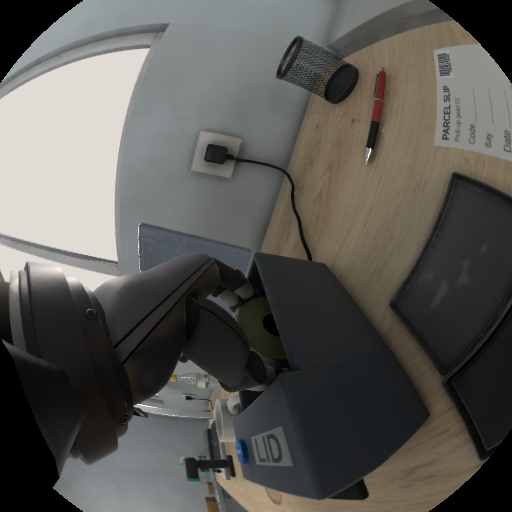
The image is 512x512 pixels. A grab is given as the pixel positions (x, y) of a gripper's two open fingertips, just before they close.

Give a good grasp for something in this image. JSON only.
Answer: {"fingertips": [[370, 113], [390, 109]]}

